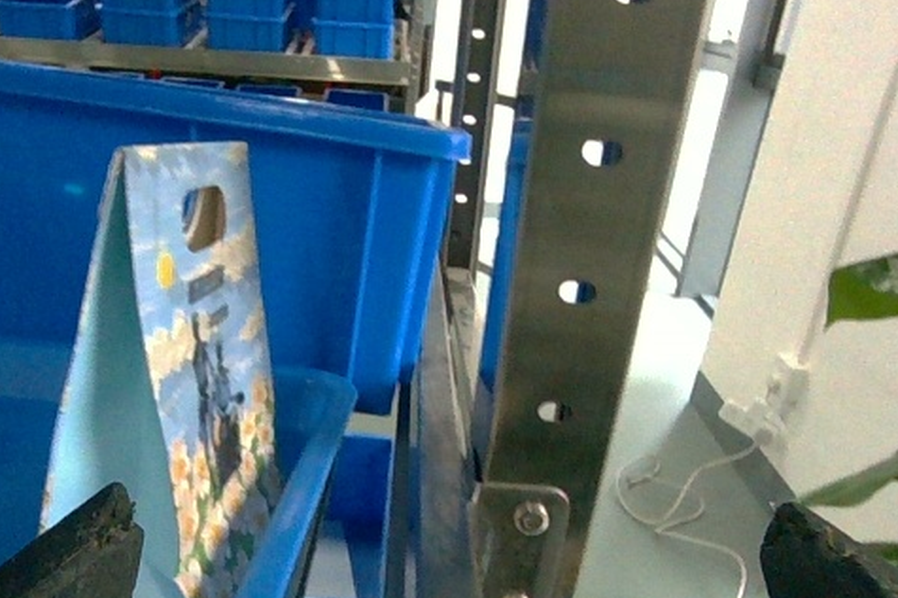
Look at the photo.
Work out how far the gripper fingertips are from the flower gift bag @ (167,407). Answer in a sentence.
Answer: The fingertips are 12.8 cm from the flower gift bag @ (167,407).
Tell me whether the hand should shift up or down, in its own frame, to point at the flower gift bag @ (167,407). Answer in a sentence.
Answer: To aim directly at the flower gift bag @ (167,407), the end effector must shift, in its own frame, down.
